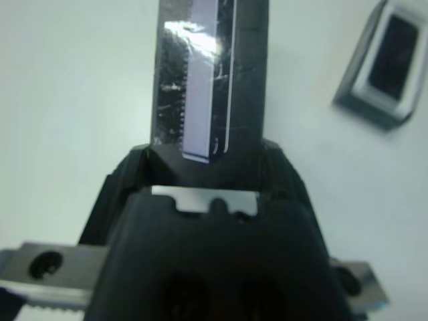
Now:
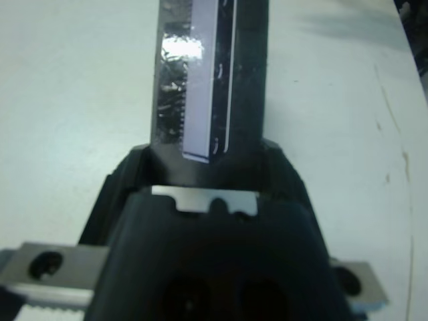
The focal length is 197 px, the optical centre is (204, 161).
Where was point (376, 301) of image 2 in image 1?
on the gripper
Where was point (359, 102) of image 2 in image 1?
out of view
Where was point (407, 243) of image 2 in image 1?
out of view
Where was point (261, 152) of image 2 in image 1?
on the gripper
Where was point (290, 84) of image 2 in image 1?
out of view
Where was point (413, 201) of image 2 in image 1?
out of view
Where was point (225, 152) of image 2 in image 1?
moved
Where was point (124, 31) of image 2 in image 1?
out of view
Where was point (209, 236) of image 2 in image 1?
on the gripper
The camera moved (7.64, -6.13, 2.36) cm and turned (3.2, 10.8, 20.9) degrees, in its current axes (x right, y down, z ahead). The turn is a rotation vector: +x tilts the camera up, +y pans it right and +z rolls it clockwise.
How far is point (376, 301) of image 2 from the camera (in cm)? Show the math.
In image 1: it moves with the camera, so can't triangulate
Estimated depth: about 4.6 cm
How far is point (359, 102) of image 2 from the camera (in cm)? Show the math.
In image 1: out of view, so can't triangulate
Estimated depth: about 18.7 cm
